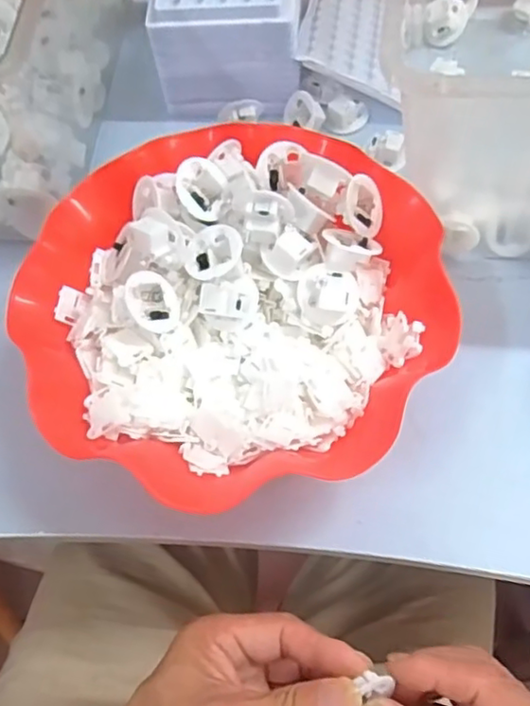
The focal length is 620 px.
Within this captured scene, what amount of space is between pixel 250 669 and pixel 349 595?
19.5 centimetres

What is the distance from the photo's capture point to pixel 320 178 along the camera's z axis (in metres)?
0.341

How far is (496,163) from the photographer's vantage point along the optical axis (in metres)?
0.421

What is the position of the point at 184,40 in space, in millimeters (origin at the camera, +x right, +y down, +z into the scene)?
(-53, -205, 451)

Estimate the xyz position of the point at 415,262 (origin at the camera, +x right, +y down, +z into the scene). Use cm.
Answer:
(8.3, -4.8, 34.7)

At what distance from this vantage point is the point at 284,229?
1.125 feet

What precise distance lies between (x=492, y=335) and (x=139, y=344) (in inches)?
8.21

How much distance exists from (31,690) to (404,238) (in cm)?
37.8

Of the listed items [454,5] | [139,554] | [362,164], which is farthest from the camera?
[454,5]

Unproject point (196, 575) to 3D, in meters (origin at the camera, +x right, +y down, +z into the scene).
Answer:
(-0.054, 0.176, 0.472)

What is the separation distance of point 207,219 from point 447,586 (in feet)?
0.983

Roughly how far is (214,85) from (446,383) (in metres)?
0.276

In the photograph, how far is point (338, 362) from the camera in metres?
0.325

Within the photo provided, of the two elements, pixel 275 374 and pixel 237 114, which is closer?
pixel 275 374

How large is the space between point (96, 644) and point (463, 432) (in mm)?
291

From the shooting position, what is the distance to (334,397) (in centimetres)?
31.5

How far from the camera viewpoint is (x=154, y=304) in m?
0.338

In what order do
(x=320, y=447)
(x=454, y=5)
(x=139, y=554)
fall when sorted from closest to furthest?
1. (x=320, y=447)
2. (x=139, y=554)
3. (x=454, y=5)

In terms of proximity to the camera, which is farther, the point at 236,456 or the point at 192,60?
the point at 192,60

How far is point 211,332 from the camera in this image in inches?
13.66

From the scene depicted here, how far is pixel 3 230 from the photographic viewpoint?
426mm

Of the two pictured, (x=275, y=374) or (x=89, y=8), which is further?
(x=89, y=8)

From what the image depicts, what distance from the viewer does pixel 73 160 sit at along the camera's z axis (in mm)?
434
